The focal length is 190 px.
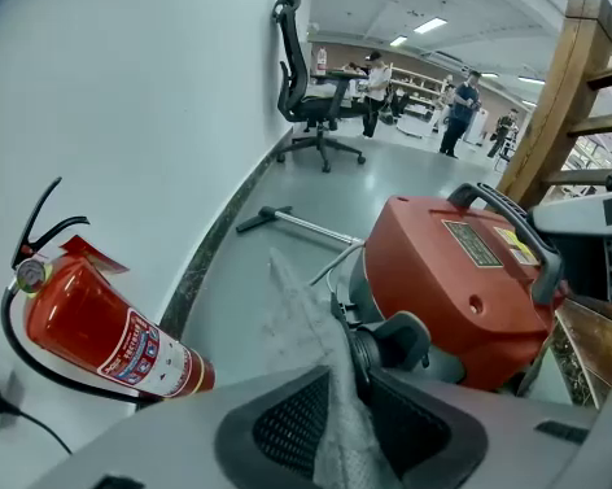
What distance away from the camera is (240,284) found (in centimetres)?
64.1

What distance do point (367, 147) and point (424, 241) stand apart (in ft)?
7.329

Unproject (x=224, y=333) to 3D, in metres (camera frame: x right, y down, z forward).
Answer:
(-0.238, 0.244, 0.515)

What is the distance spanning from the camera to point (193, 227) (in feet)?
2.074

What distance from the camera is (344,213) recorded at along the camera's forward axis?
0.984m

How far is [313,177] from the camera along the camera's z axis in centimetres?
130.5

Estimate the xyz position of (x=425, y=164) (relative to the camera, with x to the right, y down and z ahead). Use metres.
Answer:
(1.242, -0.920, 1.821)

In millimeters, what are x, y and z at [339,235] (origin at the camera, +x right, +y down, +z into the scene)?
(120, -35, 716)

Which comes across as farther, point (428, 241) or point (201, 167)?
point (201, 167)

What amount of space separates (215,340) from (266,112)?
1364mm

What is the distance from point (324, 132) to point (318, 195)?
715 mm

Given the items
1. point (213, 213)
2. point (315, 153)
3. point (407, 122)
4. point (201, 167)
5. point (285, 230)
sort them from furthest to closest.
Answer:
point (407, 122) → point (315, 153) → point (285, 230) → point (213, 213) → point (201, 167)

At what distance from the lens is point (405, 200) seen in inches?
6.80

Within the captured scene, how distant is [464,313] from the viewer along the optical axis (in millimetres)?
84

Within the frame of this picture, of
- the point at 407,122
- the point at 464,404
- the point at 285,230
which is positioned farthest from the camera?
the point at 407,122

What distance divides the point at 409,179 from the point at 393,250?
156.3 cm

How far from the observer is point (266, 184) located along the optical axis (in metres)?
1.206

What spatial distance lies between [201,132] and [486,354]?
2.741 ft

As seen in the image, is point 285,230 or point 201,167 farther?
point 285,230

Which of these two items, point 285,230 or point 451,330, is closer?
point 451,330

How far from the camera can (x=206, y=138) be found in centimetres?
64.5

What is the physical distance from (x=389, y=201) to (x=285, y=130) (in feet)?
6.599

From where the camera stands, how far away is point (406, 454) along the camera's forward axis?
4.6cm
